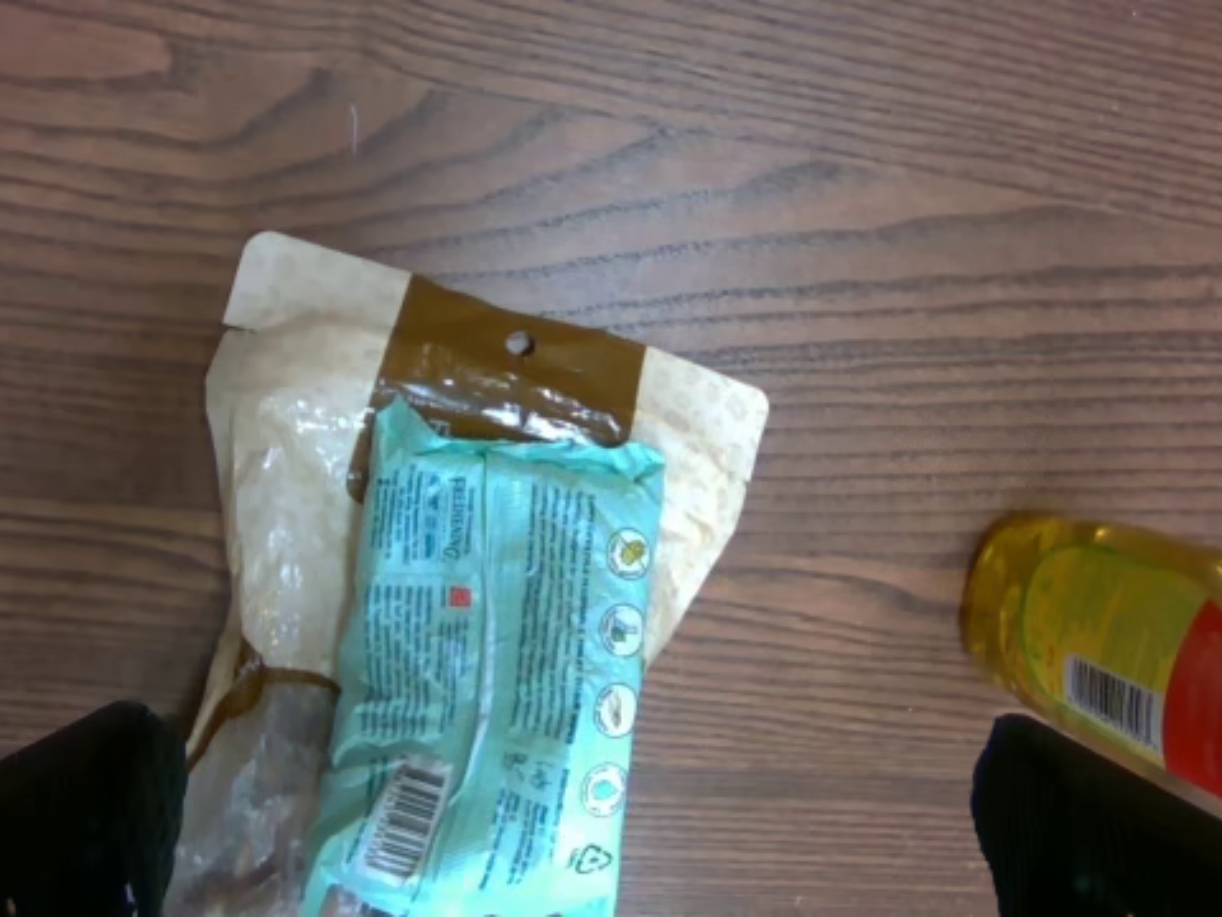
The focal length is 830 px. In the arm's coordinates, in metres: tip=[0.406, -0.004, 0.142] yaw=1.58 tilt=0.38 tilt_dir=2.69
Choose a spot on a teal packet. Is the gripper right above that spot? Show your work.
Teal packet: pixel (505, 551)
Spot straight below the gripper: (485, 546)
Error right in the picture: about 0.004 m
Error up in the picture: about -0.001 m
Picture right, in the arm's axes = (cos(yaw), sin(yaw)) = (cos(1.58), sin(1.58)) = (-0.009, 1.000)
Picture up, in the arm's axes = (-sin(yaw), cos(yaw)) = (-1.000, -0.009)
Move = error right * picture right + error up * picture up = 0.004 * (-0.009, 1.000) + (-0.001) * (-1.000, -0.009) = (0.001, 0.004) m
Target = tip + move = (0.406, -0.004) + (0.001, 0.004) = (0.407, 0.000) m
Length of the move = sqrt(0.001^2 + 0.004^2) = 0.004 m
Lined up (within 0.02 m)? 0.004 < 0.02, so yes
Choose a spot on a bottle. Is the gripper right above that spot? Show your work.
Bottle: pixel (1129, 625)
Spot straight below the gripper: (485, 546)
Error right in the picture: about 0.173 m
Error up in the picture: about -0.024 m
Picture right, in the arm's axes = (cos(yaw), sin(yaw)) = (cos(1.58), sin(1.58)) = (-0.009, 1.000)
Picture up, in the arm's axes = (-sin(yaw), cos(yaw)) = (-1.000, -0.009)
Move = error right * picture right + error up * picture up = 0.173 * (-0.009, 1.000) + (-0.024) * (-1.000, -0.009) = (0.022, 0.173) m
Target = tip + move = (0.406, -0.004) + (0.022, 0.173) = (0.428, 0.169) m
Length of the move = sqrt(0.022^2 + 0.173^2) = 0.174 m
Lined up (within 0.02 m)? 0.174 >= 0.02, so no
